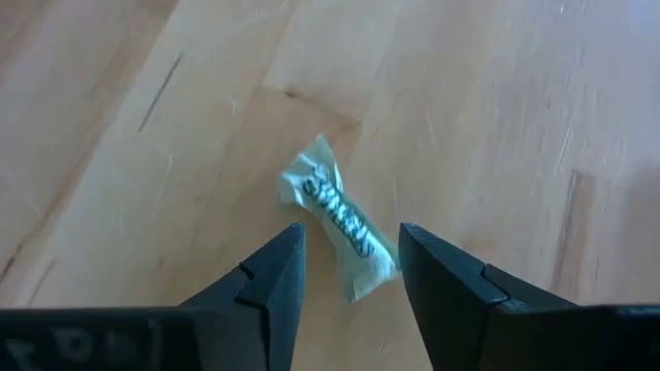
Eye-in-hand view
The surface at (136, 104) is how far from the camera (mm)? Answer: 127 mm.
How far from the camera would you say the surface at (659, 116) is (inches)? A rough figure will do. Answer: 6 in.
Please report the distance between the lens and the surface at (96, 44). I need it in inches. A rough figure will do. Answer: 5 in.
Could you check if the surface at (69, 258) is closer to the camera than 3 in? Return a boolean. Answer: False
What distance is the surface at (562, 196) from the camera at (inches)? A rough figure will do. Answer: 5 in.
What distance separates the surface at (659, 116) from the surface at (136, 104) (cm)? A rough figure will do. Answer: 22 cm.
